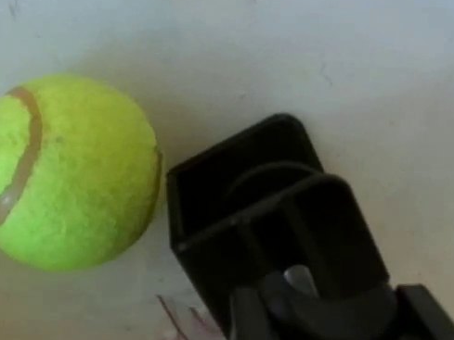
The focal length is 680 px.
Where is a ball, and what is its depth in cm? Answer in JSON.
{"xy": [62, 171], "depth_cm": 19.0}
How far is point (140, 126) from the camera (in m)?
0.21
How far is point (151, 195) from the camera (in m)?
0.21
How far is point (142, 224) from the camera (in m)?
0.21
